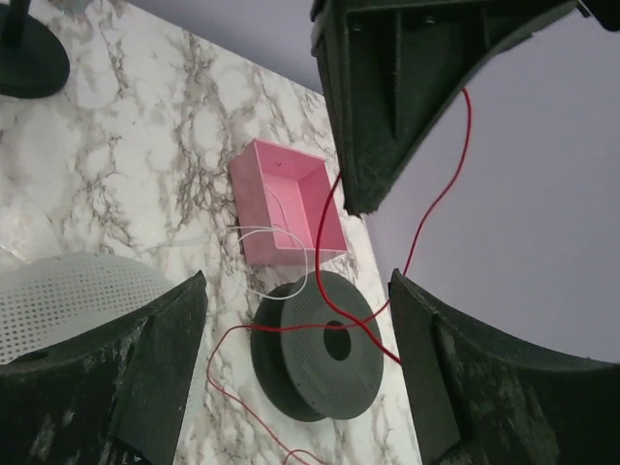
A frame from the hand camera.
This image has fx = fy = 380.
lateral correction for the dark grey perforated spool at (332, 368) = right
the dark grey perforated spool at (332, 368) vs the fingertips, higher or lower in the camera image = lower
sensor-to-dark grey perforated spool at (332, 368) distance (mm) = 496
